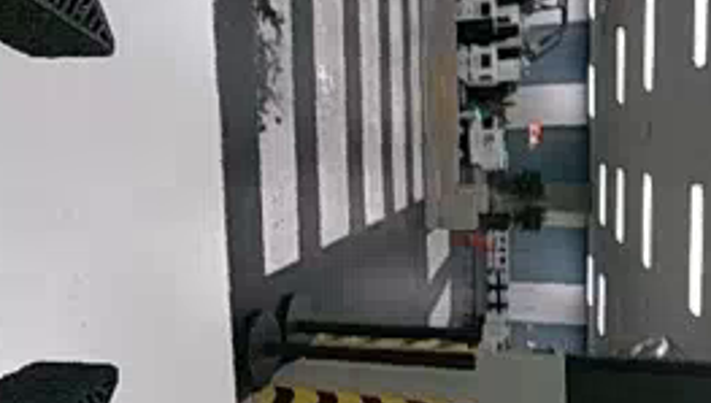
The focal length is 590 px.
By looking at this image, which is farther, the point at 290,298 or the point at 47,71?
the point at 290,298

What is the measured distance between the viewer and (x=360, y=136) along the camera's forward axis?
402.5 centimetres

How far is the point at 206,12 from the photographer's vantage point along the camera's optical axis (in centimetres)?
61.2

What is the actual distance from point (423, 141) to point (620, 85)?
5.602 metres

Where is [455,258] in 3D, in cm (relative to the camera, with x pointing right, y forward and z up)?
(161.9, 972.4, -93.5)

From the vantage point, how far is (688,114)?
625.7cm

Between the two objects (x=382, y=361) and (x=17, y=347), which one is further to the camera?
(x=382, y=361)

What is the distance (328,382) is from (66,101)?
226.0 cm

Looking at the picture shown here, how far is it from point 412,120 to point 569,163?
9.849 meters

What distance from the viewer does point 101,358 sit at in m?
0.455

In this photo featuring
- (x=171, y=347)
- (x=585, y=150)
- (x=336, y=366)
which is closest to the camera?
(x=171, y=347)

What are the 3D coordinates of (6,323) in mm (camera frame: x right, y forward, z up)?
(-227, 368, -79)

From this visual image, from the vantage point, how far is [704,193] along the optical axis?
5700 mm

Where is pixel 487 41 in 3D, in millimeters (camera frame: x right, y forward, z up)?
(1988, 9015, 2414)

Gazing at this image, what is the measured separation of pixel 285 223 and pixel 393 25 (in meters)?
2.860

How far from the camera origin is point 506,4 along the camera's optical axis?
9.515m

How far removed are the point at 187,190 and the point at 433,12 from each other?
673.1 cm

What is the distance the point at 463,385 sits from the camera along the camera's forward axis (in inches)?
99.18

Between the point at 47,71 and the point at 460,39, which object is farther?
the point at 460,39

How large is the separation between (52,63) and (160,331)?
0.832 ft

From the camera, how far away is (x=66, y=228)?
0.420 metres

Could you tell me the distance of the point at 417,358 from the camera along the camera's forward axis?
2.223 meters

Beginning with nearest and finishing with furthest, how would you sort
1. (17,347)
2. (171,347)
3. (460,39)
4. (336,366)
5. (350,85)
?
(17,347) < (171,347) < (336,366) < (350,85) < (460,39)
